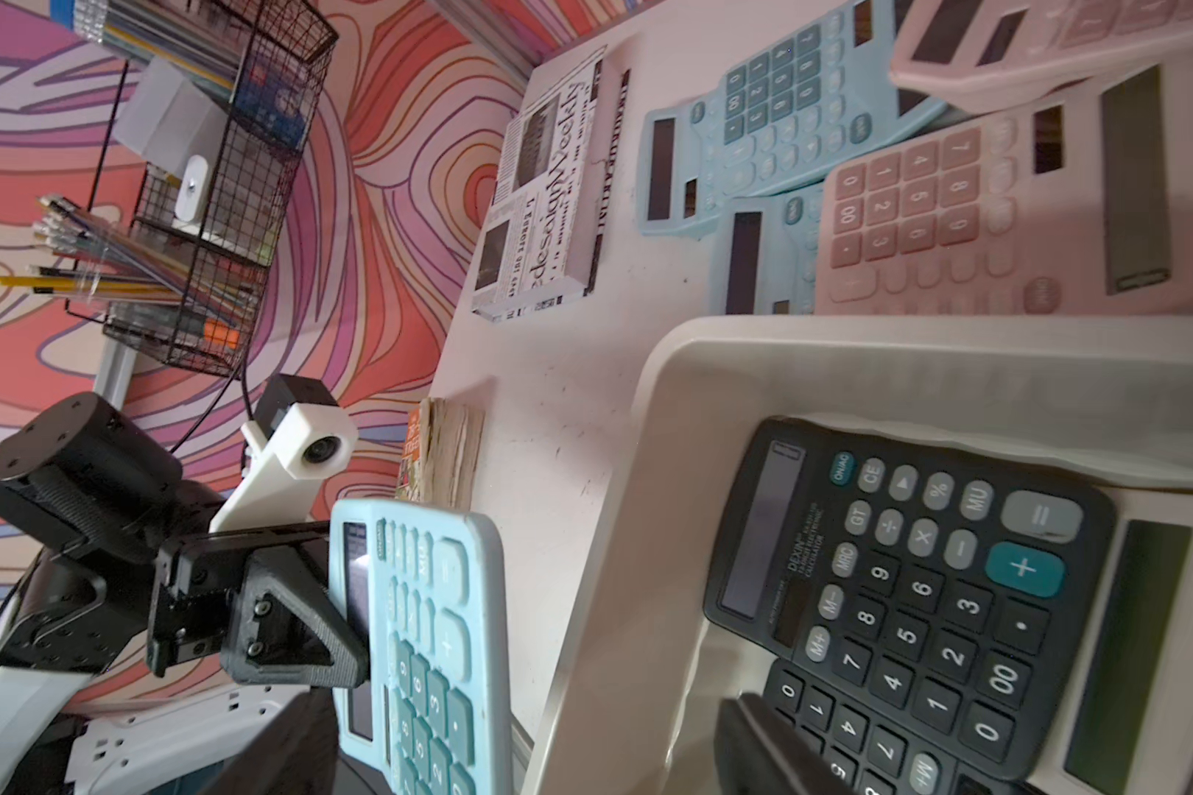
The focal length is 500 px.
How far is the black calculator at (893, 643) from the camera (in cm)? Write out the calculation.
Physical size: about 15.6 cm
Endpoints: (867, 775), (932, 446)
Apparent size = sqrt((932 - 867)^2 + (775 - 446)^2) = 335 px
Distance from the camera = focal length * physical size / apparent size = 500 * 15.6 / 335 = 23.3 cm
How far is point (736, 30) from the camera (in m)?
0.46
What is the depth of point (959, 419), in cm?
21.9
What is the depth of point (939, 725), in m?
0.22
